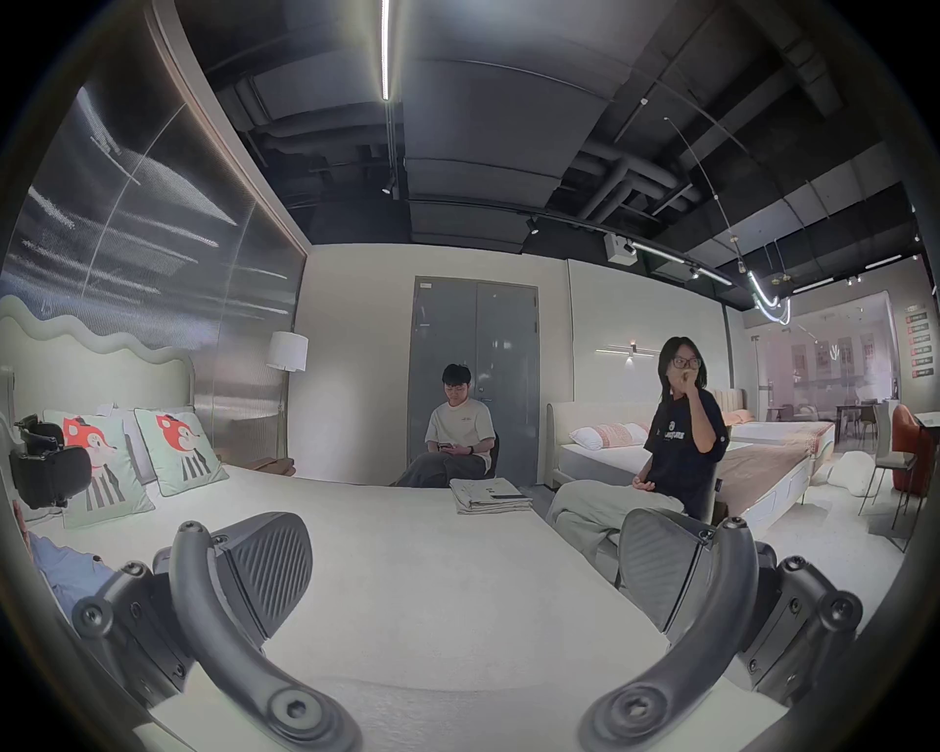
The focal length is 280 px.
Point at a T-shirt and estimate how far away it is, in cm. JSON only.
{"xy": [465, 424], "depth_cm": 187.5}
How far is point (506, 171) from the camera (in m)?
1.856
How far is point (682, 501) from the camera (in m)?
0.806
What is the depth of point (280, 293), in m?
2.372
